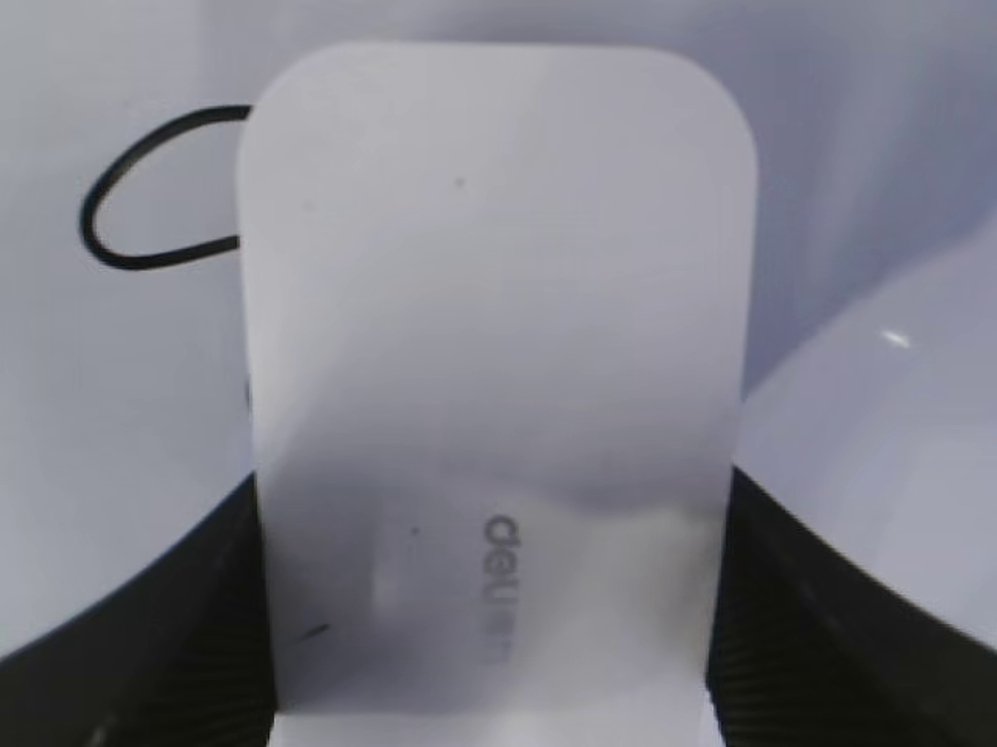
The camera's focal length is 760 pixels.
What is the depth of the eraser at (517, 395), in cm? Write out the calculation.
Real size ≈ 6.0 cm
Opposite edges: (251, 395), (739, 395)
Apparent size = 739 - 251 = 488 px
Depth = focal length × real size / apparent size = 760 × 6.0 / 488 = 9.3 cm
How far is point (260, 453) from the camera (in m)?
0.09
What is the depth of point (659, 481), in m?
0.10
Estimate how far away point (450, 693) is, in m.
0.10
